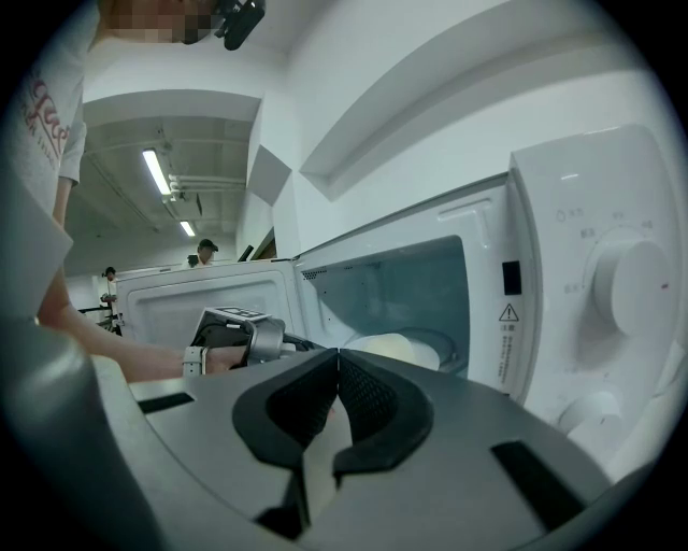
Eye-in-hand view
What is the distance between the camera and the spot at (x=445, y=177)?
37.1 centimetres
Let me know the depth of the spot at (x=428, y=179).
41.1 centimetres
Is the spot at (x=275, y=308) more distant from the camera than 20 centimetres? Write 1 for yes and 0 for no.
1
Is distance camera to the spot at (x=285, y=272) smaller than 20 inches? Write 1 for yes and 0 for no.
1
